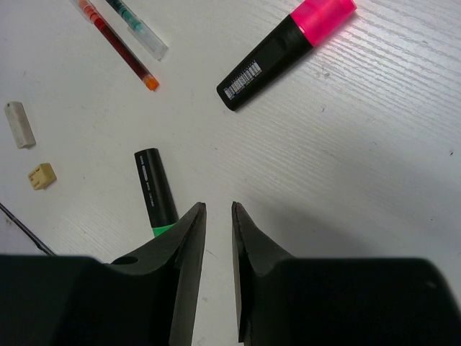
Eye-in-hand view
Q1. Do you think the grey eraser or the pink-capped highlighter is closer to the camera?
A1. In this photo, of the grey eraser and the pink-capped highlighter, the one closer to the camera is the pink-capped highlighter.

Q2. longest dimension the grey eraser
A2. Measured end to end, the grey eraser is approximately 0.058 m.

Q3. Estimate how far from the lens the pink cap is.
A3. The camera is separated from the pink cap by 0.174 m.

